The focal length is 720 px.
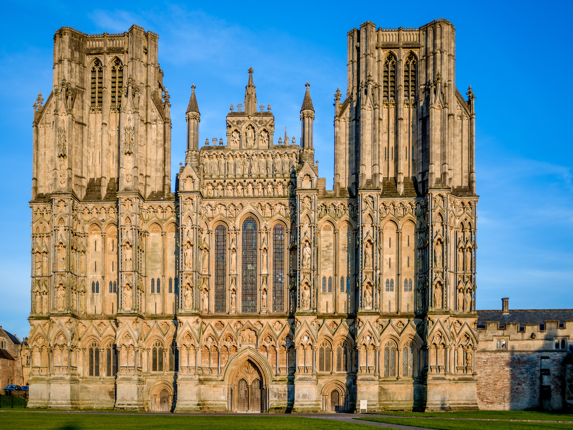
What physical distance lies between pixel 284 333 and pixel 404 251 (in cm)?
1076

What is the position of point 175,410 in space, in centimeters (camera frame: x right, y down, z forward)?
(-780, 1381, 5104)

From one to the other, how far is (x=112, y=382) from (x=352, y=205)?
22.0m

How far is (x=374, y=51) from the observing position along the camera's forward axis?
56.2 metres

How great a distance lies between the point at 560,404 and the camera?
5573 cm

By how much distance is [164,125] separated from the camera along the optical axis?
57524 millimetres

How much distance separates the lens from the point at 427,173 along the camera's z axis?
54303 mm

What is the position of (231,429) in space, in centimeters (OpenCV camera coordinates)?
(-256, 1009, 3401)

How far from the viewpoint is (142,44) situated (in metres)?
58.0

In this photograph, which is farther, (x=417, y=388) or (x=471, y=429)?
(x=417, y=388)

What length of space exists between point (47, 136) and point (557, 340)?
4313 cm

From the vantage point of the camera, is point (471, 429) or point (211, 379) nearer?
point (471, 429)

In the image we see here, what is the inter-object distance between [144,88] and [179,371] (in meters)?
22.4

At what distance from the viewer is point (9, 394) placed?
72.3m

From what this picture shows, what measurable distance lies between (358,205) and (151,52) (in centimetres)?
2106

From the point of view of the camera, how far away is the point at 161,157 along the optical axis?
57.0 m

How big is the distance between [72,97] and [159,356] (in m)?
21.3

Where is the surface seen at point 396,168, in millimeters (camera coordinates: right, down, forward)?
(8411, -3532, 55687)

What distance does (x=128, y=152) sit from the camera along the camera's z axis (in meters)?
55.4

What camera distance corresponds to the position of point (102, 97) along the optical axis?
2286 inches
